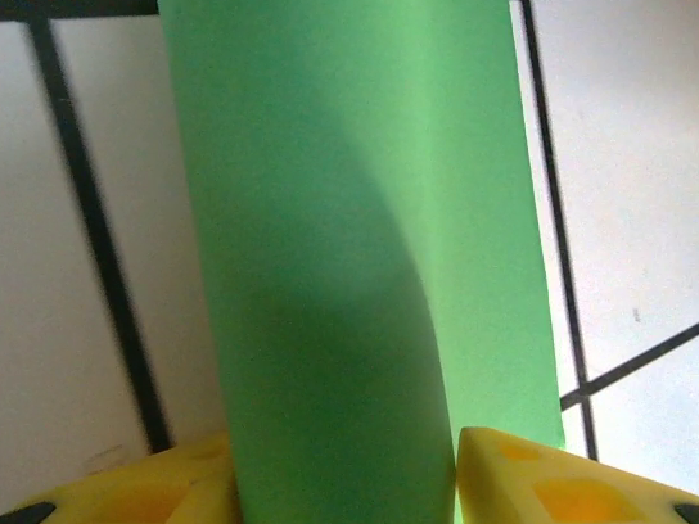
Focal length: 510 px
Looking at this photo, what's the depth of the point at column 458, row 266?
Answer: 102 mm.
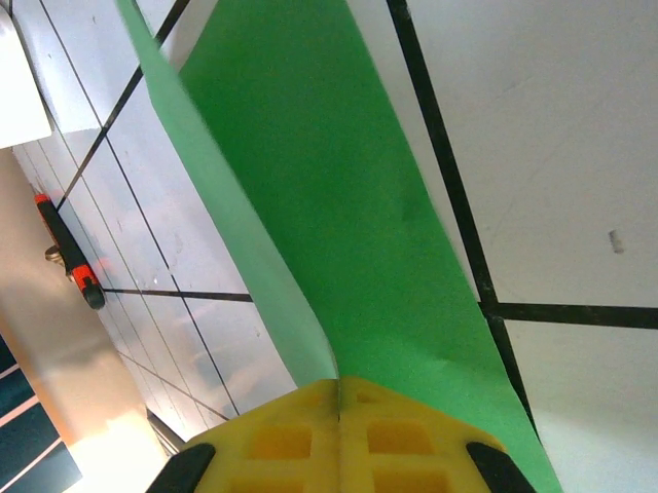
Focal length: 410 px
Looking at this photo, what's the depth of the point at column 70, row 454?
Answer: 602 mm.
